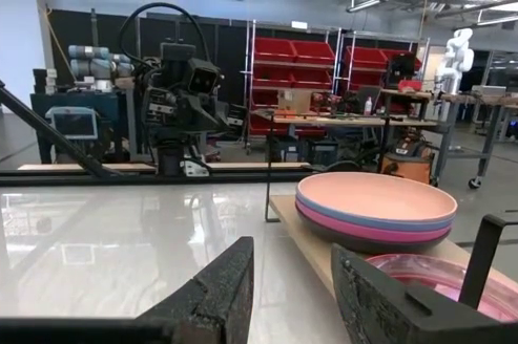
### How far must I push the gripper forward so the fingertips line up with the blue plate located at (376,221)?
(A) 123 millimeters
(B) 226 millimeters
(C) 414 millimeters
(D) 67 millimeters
B

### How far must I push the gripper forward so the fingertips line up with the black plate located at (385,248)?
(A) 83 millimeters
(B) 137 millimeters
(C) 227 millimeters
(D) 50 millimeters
C

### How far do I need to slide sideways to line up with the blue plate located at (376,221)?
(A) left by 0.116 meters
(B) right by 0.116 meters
B

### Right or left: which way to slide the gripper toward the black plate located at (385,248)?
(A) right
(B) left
A

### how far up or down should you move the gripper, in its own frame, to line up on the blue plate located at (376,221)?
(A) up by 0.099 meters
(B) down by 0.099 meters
B

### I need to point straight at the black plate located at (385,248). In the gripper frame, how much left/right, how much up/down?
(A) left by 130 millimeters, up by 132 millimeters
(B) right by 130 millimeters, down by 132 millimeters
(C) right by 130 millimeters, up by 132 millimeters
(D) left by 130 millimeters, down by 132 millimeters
B

